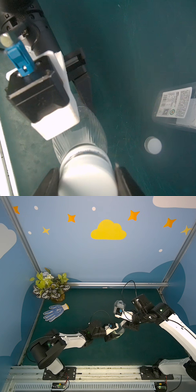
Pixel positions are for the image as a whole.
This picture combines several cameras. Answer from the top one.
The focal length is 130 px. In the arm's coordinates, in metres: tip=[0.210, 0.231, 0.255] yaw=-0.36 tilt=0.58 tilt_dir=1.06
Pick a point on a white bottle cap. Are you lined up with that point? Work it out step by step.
White bottle cap: at (87, 187)
Going straight down, the gripper lands at: (91, 177)
Error right in the image ≈ -0.005 m
Error up in the image ≈ -0.002 m
Image right, in the arm's axes = (cos(yaw), sin(yaw)) = (cos(-0.36), sin(-0.36)) = (0.936, -0.352)
Image up, in the arm's axes = (-sin(yaw), cos(yaw)) = (0.352, 0.936)
Move = error right × image right + error up × image up = -0.005 × (0.936, -0.352) + (-0.002) × (0.352, 0.936) = (-0.005, 0.000) m
Target = tip + move = (0.210, 0.231) + (-0.005, 0.000) = (0.205, 0.231) m
Distance to move = √((-0.005)² + 0.000²) = 0.005 m
Lined up (within 0.02 m)? 0.005 < 0.02, so yes
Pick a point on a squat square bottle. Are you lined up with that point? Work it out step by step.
Squat square bottle: at (192, 109)
Going straight down, the gripper lands at: (91, 177)
Error right in the image ≈ 0.199 m
Error up in the image ≈ 0.053 m
Image right, in the arm's axes = (cos(yaw), sin(yaw)) = (cos(-0.36), sin(-0.36)) = (0.936, -0.352)
Image up, in the arm's axes = (-sin(yaw), cos(yaw)) = (0.352, 0.936)
Move = error right × image right + error up × image up = 0.199 × (0.936, -0.352) + 0.053 × (0.352, 0.936) = (0.205, -0.020) m
Target = tip + move = (0.210, 0.231) + (0.205, -0.020) = (0.415, 0.211) m
Distance to move = √(0.205² + (-0.020)²) = 0.206 m
Lined up (within 0.02 m)? 0.206 ≥ 0.02, so no
